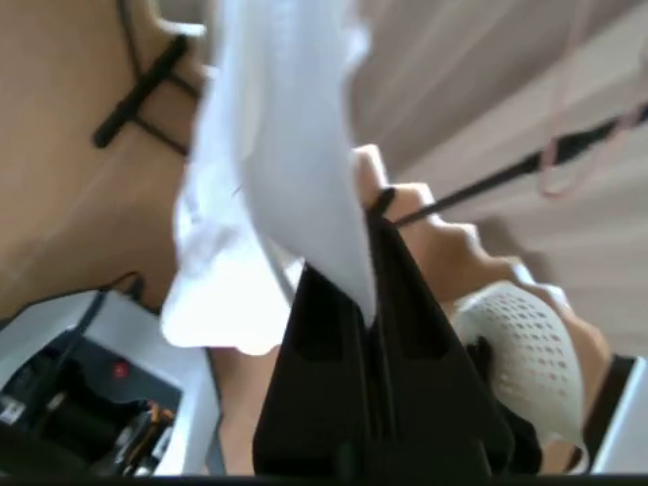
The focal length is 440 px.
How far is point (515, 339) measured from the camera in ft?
4.10

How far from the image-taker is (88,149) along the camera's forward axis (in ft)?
3.85

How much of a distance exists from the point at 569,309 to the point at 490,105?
3.094 feet

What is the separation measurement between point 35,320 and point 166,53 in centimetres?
79.0

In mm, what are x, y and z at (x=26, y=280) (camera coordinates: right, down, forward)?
(-749, 93, 1093)

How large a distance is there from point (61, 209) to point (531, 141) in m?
1.16

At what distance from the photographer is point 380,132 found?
4.008 ft

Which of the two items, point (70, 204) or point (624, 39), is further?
point (70, 204)

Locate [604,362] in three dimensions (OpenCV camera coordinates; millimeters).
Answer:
(955, 407, 1481)

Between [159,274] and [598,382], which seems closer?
[159,274]

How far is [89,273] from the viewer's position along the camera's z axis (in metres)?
1.14

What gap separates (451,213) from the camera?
132.7cm

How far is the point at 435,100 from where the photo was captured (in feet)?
3.26

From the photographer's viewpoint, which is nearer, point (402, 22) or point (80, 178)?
point (402, 22)

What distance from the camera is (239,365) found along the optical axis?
1208mm

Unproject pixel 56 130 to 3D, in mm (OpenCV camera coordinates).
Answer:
(-715, -302, 1161)

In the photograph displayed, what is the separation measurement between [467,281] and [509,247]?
0.580ft

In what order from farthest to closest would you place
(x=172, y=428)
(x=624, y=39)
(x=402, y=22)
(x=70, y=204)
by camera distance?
(x=70, y=204) → (x=172, y=428) → (x=402, y=22) → (x=624, y=39)

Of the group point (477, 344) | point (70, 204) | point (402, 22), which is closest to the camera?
point (402, 22)

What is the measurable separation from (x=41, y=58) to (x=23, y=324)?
29.66 inches

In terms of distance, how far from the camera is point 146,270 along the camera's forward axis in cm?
117.2

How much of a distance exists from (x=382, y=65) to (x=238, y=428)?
98.4cm

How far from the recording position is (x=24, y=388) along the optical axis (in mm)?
889
